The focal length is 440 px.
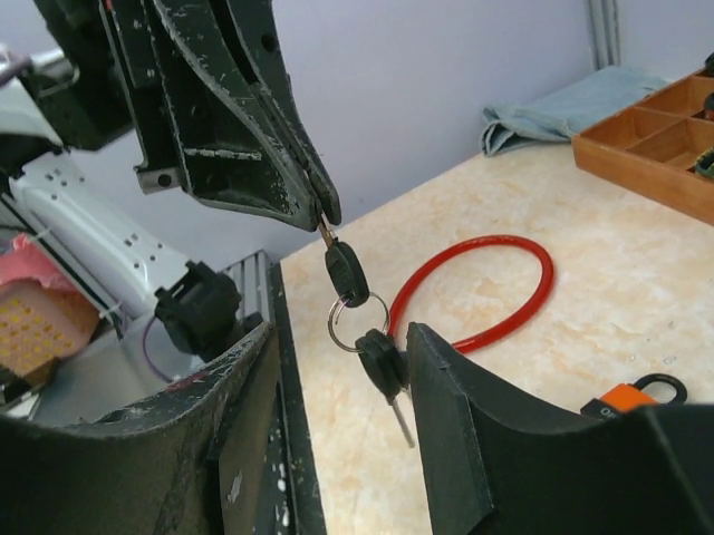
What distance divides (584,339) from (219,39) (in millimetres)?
376

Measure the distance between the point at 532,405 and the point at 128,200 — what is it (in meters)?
0.814

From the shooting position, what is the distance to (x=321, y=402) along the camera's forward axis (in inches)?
18.55

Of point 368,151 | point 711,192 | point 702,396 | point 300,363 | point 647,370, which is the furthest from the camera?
point 368,151

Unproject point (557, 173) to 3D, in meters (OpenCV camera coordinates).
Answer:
(0.286, -0.140, 0.619)

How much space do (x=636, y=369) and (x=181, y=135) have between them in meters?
0.370

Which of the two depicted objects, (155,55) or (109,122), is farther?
(109,122)

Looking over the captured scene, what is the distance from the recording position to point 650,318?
38.1cm

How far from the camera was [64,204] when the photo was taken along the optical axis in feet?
1.491

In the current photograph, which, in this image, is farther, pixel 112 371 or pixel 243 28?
pixel 112 371

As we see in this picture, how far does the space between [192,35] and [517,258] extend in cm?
44.1

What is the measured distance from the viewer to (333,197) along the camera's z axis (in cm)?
15.7

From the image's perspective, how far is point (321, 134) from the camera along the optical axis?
30.25 inches

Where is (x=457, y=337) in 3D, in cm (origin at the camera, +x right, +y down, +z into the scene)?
(10.6, 7.0, 46.0)

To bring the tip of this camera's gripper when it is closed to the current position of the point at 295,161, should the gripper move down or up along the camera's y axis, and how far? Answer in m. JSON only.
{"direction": "up", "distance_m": 0.060}

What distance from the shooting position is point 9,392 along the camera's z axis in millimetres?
761

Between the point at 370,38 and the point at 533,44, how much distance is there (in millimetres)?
300

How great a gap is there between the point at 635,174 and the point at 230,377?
0.551m

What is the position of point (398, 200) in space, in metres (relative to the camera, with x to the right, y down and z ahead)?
(0.073, -0.125, 0.767)

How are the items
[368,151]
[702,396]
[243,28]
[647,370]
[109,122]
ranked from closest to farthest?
[243,28]
[109,122]
[702,396]
[647,370]
[368,151]

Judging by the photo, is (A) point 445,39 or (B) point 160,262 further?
(A) point 445,39

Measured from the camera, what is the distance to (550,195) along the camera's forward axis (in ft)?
1.918

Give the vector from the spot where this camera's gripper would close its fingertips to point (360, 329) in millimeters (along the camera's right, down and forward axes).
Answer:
(9, 51, 388)

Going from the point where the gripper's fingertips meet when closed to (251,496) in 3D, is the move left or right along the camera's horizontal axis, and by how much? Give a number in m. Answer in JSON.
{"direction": "left", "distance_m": 0.021}

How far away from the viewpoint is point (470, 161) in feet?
2.505

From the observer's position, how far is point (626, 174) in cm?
51.5

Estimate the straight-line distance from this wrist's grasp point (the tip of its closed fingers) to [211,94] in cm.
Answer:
11.6
